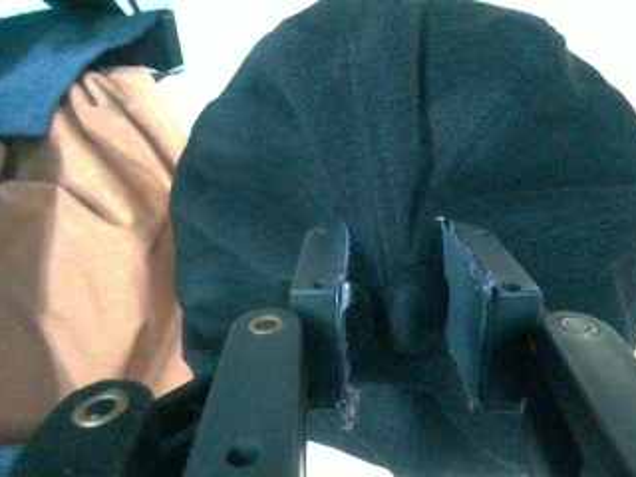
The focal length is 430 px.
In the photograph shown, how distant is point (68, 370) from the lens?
13.42 inches

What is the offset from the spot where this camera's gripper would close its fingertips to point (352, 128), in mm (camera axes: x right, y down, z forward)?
(-8, -39, 15)

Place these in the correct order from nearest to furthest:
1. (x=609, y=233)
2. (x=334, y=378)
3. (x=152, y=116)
1. (x=334, y=378)
2. (x=609, y=233)
3. (x=152, y=116)

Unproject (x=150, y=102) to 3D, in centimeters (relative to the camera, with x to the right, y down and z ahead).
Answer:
(-14.3, -11.7, 38.1)

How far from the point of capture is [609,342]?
0.063 meters

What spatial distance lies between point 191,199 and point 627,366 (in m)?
0.136

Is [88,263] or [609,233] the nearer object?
[609,233]

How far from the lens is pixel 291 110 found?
13.9cm

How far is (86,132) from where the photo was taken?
14.30 inches

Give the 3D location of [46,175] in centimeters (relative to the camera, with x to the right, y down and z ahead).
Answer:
(-21.2, -4.9, 35.6)

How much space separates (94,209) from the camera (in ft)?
1.160

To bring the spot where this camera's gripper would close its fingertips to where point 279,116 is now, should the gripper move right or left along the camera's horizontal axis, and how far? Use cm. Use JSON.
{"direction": "left", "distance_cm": 3.0}

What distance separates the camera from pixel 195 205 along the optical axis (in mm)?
156

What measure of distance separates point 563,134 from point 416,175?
2.01 inches

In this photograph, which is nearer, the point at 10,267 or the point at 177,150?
the point at 10,267

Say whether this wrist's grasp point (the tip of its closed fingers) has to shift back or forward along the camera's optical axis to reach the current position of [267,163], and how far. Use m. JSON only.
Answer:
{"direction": "forward", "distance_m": 0.033}

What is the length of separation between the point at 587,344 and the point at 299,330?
1.77 inches

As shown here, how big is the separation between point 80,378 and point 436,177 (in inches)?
13.09

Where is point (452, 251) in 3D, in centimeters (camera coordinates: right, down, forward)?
(3.1, 0.3, 9.8)

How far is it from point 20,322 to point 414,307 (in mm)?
334

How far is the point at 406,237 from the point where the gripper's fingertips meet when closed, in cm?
1.0

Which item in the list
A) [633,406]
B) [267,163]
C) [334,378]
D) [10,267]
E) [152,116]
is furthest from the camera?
[152,116]

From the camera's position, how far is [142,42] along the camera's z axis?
435mm

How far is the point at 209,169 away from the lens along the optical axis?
15.6 centimetres

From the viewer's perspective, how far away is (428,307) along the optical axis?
110 mm

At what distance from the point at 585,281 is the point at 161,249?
33.1 centimetres

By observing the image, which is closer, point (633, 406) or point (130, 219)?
point (633, 406)
